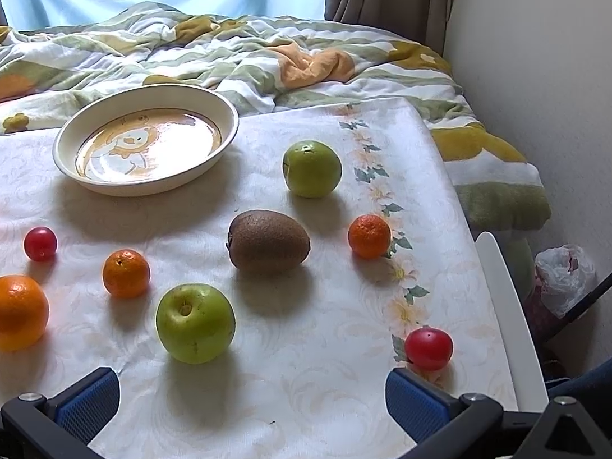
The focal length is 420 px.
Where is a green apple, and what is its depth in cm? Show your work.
Location: (194, 318)
Endpoints: (185, 284), (205, 362)
Span in the image = √((205 − 185)² + (362 − 284)²) = 81 px
Physical span ≈ 5.2 cm
Depth = focal length × physical span ÷ span in the image = 420 × 5.2 ÷ 81 = 27.0 cm
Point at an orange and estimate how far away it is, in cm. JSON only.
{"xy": [14, 311], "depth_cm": 26.1}
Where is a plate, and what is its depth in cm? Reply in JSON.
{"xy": [142, 141], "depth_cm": 44.2}
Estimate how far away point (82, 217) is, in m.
0.375
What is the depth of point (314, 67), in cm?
92.2
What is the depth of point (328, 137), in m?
0.452
